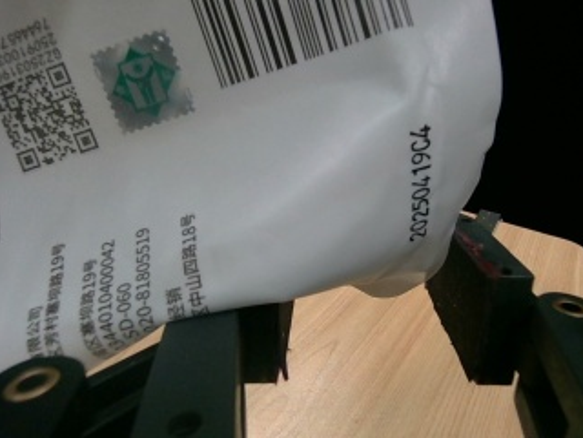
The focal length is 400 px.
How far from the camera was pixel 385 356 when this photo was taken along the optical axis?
0.23 metres

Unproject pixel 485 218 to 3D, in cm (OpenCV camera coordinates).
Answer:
(19.1, -0.1, 37.4)

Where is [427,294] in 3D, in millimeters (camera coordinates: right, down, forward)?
(100, 56, 284)

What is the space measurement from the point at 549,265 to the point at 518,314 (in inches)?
11.45

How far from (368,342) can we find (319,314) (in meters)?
0.04

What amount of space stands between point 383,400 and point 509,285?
0.17 metres

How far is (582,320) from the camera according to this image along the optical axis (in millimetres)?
61

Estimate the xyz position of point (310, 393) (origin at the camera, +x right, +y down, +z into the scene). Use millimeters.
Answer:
(11, 95, 216)

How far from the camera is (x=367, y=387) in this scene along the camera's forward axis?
8.56 inches

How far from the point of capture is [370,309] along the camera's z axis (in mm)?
273

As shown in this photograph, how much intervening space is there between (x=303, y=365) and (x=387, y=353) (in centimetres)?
5.2

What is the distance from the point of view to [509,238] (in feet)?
1.12

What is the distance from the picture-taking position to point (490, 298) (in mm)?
68

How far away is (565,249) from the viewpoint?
1.059ft

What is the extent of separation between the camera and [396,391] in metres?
0.21

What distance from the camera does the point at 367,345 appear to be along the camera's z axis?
243mm
